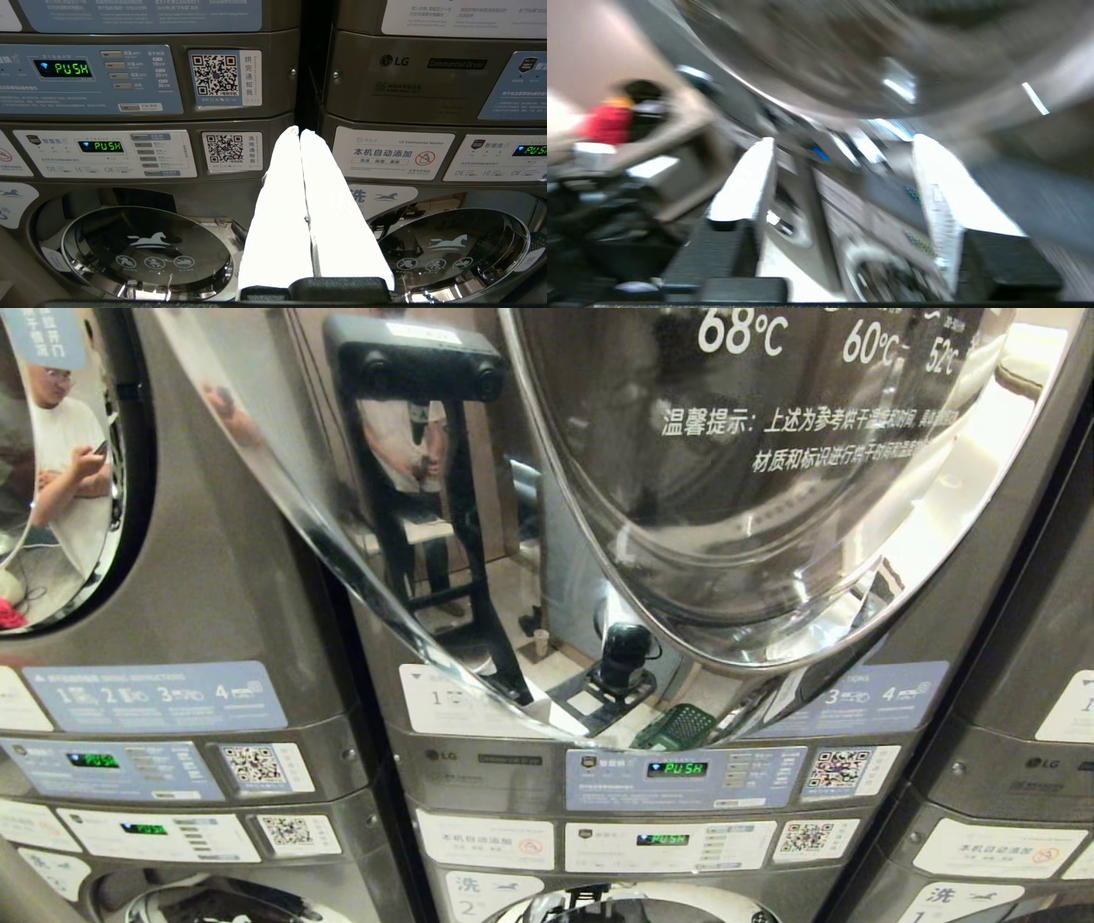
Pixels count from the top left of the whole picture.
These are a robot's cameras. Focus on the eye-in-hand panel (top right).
Input: Does the spot at pixel (618, 191) fall at a range of less than 1000 mm from the camera? (Y/N)
Output: Y
Input: how about the spot at pixel (587, 169), is it farther than 790 mm from the camera
(Y/N)
Output: N
Input: distance camera the spot at pixel (665, 118)
[mm] A rough figure will do. Tell me briefly.
Output: Maybe 1377 mm.
Input: Please tell me the depth of the spot at pixel (563, 70) as seen from the camera. [mm] A rough figure will do. Tell me briefly.
Output: Estimated at 1365 mm.
Input: Is the spot at pixel (916, 214) at less than 940 mm from the camera? (Y/N)
Output: Y
Input: I'd like the distance from the camera to the spot at pixel (584, 60). [mm] A rough figure will do. Tell me briefly.
Output: Somewhere near 1408 mm.
